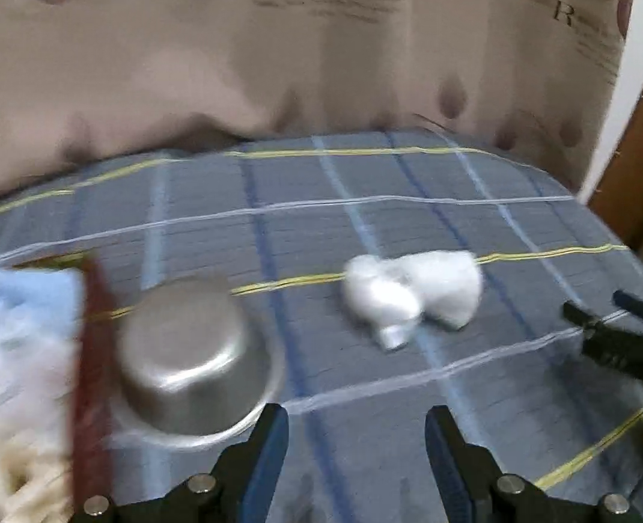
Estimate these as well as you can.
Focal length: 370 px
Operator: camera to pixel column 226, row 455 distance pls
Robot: 8.4 centimeters
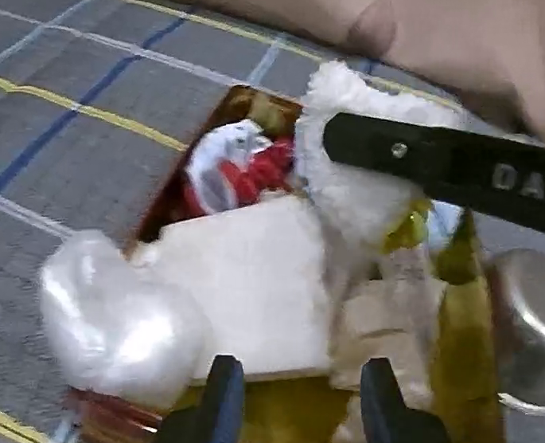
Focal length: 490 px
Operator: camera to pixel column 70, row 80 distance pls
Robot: 34.9 centimeters
